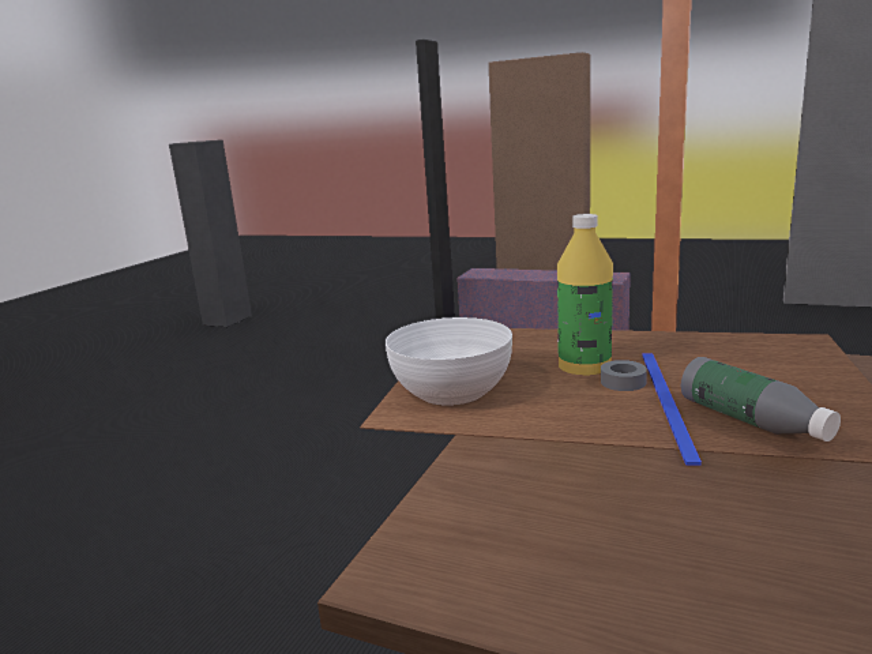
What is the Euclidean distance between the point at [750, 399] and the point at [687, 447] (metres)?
0.09 m
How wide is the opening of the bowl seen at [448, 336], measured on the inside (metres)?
0.15 m
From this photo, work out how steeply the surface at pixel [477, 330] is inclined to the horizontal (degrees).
84 degrees
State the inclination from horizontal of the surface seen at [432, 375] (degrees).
81 degrees
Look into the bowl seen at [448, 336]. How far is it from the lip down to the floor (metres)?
0.07 m
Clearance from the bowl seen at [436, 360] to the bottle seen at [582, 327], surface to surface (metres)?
0.08 m
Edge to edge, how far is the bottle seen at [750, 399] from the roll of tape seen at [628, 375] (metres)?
0.06 m
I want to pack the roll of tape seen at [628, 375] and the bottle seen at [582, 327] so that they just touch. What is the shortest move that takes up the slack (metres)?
0.01 m
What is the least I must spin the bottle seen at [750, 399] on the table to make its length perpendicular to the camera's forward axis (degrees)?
60 degrees
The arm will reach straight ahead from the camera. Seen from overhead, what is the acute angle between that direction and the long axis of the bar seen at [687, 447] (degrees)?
10 degrees
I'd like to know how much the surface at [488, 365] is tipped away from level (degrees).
83 degrees
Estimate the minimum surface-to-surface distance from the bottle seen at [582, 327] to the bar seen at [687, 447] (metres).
0.04 m
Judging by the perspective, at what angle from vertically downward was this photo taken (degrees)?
72 degrees
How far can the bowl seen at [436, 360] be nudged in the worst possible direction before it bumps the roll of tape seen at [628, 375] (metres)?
0.12 m
